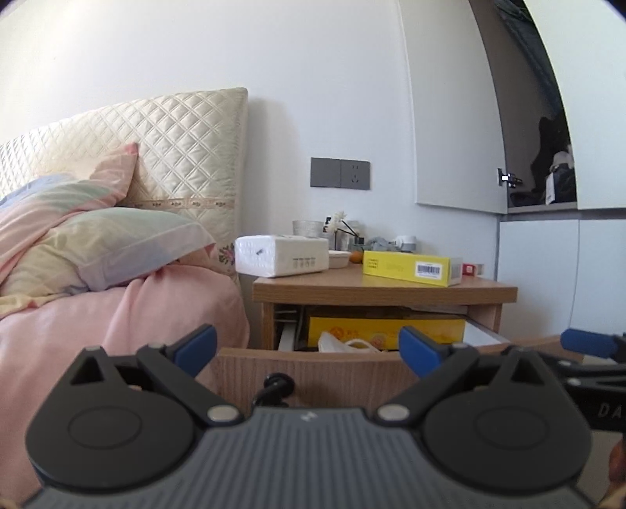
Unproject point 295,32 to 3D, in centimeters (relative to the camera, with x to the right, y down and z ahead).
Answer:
(-5.0, -75.5, 74.4)

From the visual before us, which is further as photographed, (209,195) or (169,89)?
(169,89)

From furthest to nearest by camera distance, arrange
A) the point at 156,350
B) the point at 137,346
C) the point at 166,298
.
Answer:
the point at 166,298 > the point at 137,346 > the point at 156,350

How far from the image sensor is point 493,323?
0.39 metres

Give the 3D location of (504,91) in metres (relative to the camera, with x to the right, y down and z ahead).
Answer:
(0.716, -0.625, 0.754)

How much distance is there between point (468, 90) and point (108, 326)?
1110 millimetres

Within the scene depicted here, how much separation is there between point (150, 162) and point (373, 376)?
715 mm

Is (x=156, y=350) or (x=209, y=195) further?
(x=209, y=195)

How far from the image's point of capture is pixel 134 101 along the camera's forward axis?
2.115 ft

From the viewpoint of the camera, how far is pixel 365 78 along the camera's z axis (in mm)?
771

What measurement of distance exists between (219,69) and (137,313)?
82.3 cm

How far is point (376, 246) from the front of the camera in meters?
0.74

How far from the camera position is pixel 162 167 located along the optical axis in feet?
2.08

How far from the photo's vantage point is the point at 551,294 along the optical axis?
56.8 cm

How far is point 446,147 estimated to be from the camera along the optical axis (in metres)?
0.78

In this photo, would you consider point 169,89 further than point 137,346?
Yes

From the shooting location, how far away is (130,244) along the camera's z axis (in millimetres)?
355

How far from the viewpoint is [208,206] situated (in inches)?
25.63

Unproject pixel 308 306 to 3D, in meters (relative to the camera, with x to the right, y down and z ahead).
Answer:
(-0.004, 0.069, 0.426)

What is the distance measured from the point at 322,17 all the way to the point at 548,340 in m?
1.08

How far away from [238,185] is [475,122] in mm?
779

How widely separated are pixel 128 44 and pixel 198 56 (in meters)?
0.35

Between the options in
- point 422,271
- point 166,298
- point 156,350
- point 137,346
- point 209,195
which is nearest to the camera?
point 156,350
